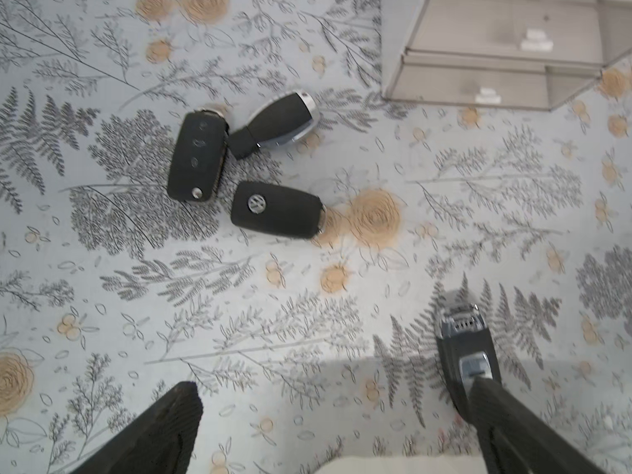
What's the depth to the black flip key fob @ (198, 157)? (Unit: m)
0.203 m
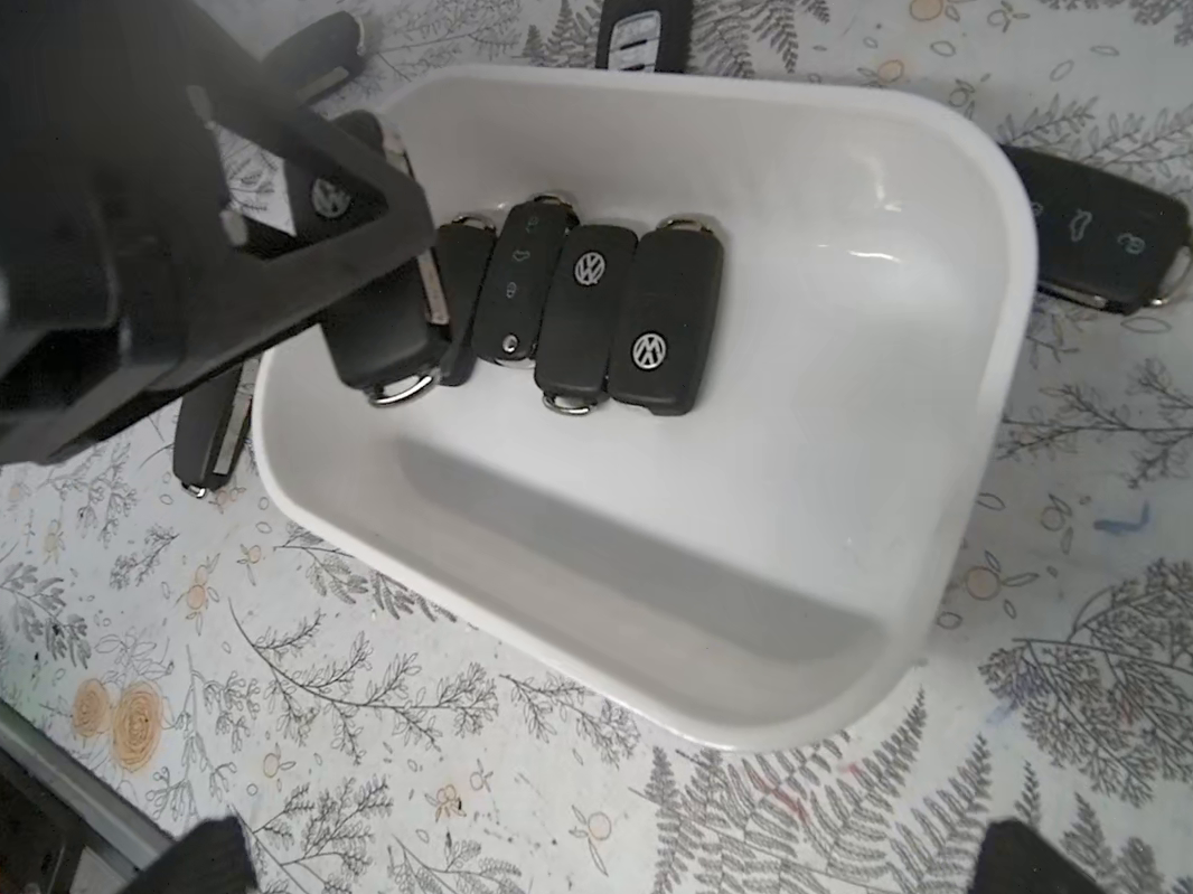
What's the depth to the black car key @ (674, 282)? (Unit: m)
0.268 m
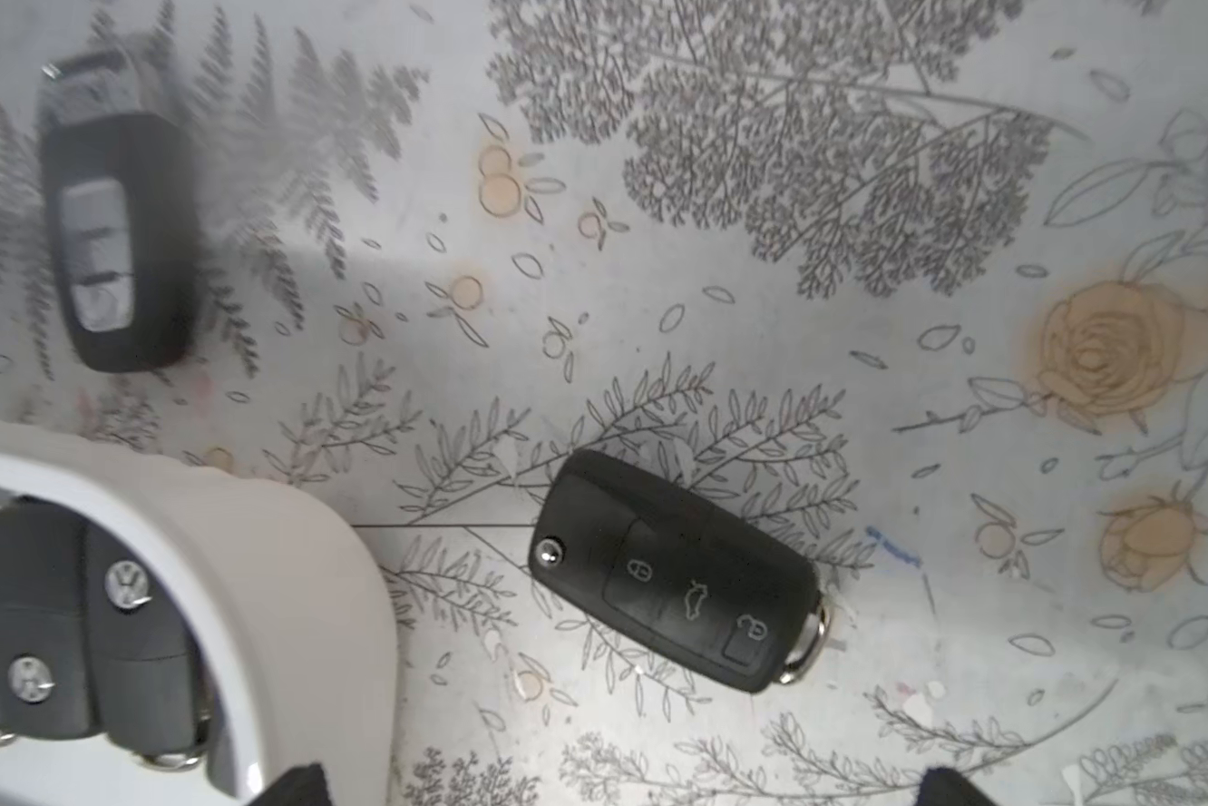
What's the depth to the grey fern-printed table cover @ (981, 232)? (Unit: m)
0.133 m
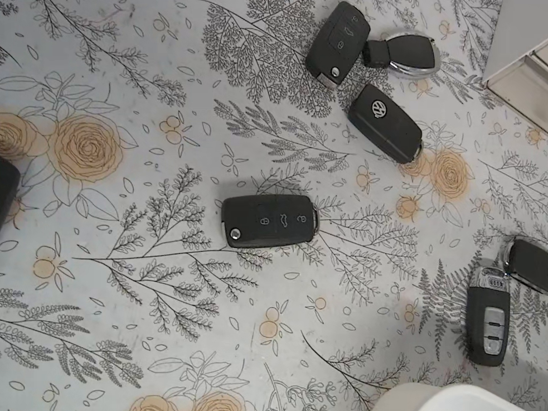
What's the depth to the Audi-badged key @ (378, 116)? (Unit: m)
0.292 m
